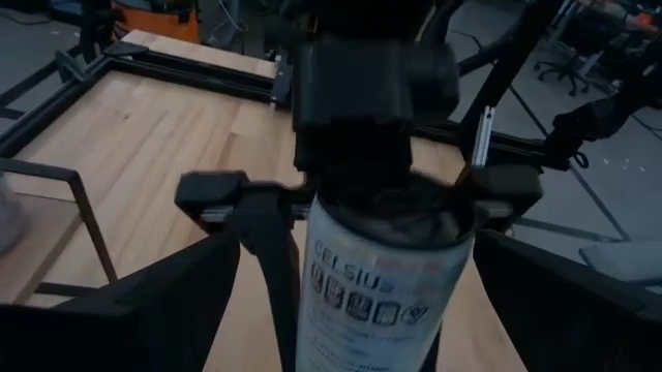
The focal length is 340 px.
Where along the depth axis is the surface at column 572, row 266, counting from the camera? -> Approximately 3.1 in.
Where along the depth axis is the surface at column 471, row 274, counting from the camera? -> Approximately 19.6 in.
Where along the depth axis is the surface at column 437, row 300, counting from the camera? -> Approximately 4.2 in.
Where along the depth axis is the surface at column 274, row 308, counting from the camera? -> Approximately 6.2 in.
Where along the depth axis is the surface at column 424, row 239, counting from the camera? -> Approximately 3.9 in.
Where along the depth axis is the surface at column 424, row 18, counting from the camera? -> Approximately 6.4 in.
